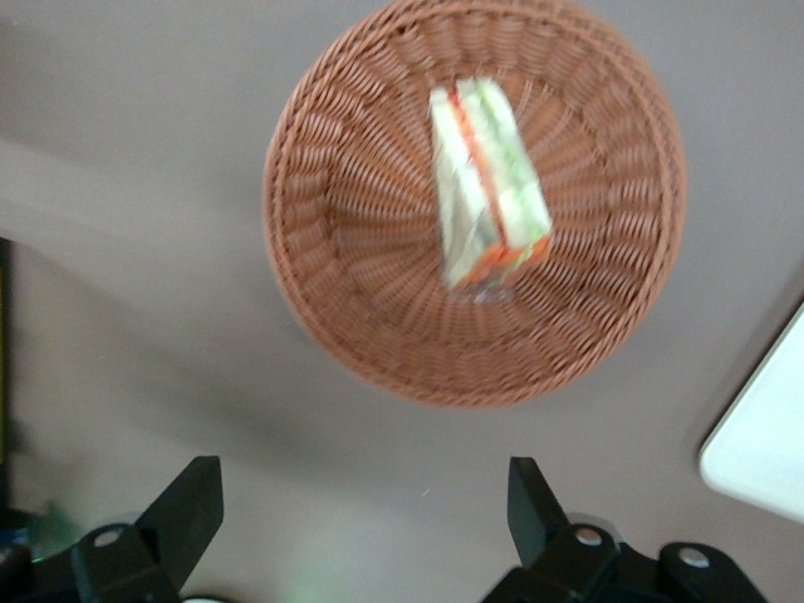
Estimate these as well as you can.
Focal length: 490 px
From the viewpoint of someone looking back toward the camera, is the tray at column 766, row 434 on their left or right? left
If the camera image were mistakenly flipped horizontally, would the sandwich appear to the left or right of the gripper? left
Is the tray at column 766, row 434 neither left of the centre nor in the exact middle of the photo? yes
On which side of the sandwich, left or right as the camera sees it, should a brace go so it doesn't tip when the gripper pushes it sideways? right
